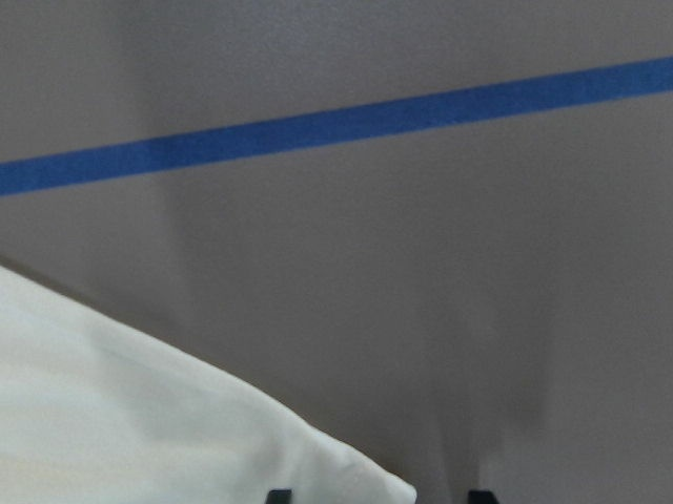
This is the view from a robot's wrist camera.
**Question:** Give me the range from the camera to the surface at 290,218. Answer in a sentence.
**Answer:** That's 15.1 centimetres.

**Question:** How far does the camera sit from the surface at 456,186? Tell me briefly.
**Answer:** About 15.0 centimetres from the camera.

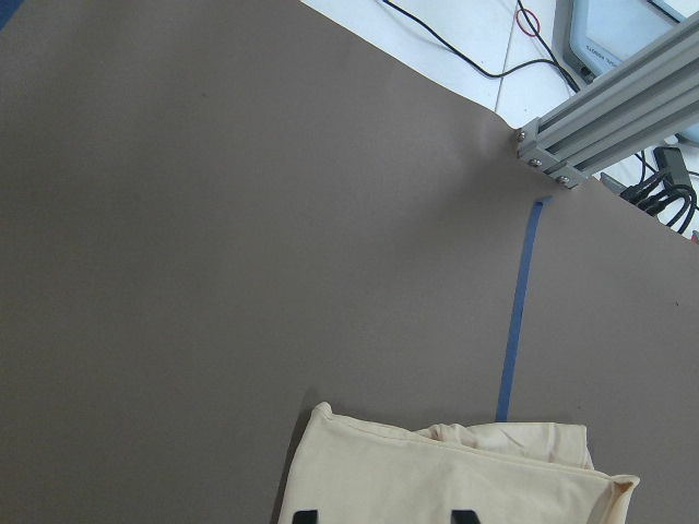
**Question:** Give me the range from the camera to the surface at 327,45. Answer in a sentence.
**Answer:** That's 39.1 centimetres.

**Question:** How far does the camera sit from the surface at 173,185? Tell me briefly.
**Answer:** About 31.3 centimetres from the camera.

